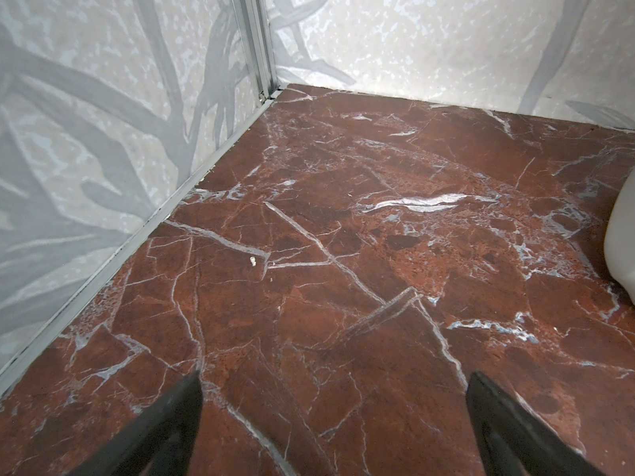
Prompt: How far is pixel (62, 273) located from pixel (184, 106)? In centimetres, please.
Response: ~19.9 cm

Prompt: How far is pixel (188, 54) located from pixel (423, 281)? In centimetres, please.
Response: ~34.1 cm

Prompt: How far is pixel (158, 250) located from pixel (480, 294)? In centimetres, please.
Response: ~25.6 cm

Prompt: How far does pixel (184, 106) lie from the point of view of this shot? In centimetres, please.
Response: ~32.0 cm

